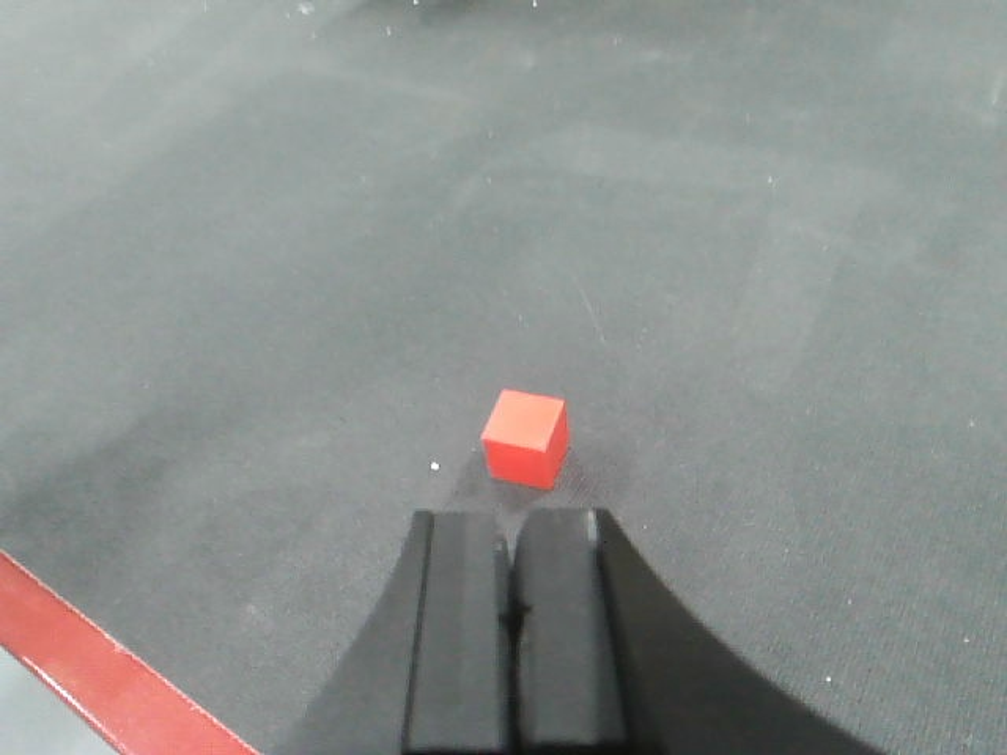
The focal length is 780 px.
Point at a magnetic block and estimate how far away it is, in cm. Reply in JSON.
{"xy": [526, 433], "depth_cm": 39.7}
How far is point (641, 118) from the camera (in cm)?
67.0
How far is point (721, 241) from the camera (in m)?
0.540
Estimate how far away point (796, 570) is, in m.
0.365
